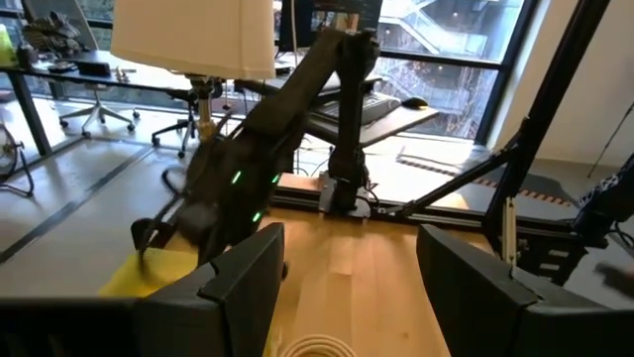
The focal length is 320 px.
From the viewpoint of this photo, the point at (603, 159) is 11 feet away.
From the viewpoint of this photo, the point at (22, 265) is 5 feet away.
From the viewpoint of this photo, the point at (79, 286) is 5 feet away.
From the viewpoint of this photo, the point at (96, 162) is 9 feet away.
From the viewpoint of this photo, the point at (603, 63) is 9 feet away.
